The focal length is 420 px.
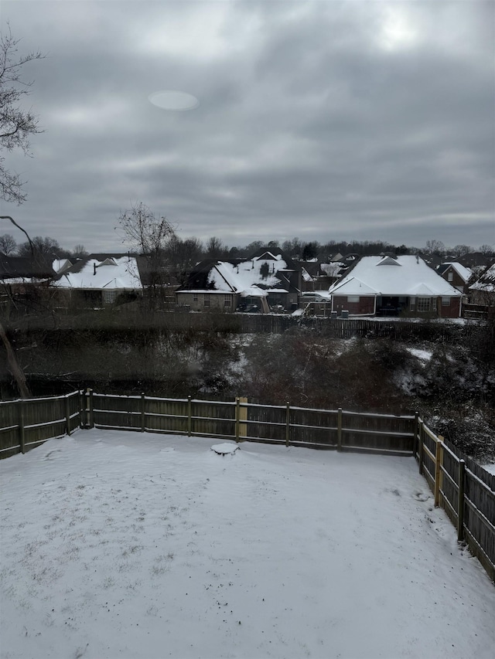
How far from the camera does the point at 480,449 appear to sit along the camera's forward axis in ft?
52.2

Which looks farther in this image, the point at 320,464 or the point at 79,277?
the point at 79,277

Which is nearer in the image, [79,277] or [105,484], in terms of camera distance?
[105,484]

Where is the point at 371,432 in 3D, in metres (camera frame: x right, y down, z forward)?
(3.25, 2.69, 11.12)

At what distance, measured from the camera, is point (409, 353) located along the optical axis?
22.8m

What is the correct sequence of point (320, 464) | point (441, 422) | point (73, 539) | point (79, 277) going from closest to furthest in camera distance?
point (73, 539), point (320, 464), point (441, 422), point (79, 277)

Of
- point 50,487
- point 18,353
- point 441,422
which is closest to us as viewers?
point 50,487

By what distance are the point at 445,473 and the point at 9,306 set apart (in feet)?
58.9

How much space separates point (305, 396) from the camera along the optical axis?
2072cm

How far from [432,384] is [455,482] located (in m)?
15.7

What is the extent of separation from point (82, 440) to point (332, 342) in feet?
52.1

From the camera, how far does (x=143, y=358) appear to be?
70.5ft

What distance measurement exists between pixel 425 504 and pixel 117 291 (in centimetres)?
2781

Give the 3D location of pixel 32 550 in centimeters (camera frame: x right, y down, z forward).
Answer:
(-307, 315, 604)

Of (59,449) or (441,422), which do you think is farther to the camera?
(441,422)

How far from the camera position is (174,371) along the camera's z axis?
69.7 feet

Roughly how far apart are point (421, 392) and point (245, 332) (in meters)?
10.0

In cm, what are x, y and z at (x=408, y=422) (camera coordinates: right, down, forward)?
(415, 239, 1092)

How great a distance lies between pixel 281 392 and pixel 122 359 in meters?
8.11

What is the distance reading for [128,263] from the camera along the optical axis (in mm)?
33375

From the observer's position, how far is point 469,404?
20.5m

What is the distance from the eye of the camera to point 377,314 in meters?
32.4

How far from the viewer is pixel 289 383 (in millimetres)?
21594
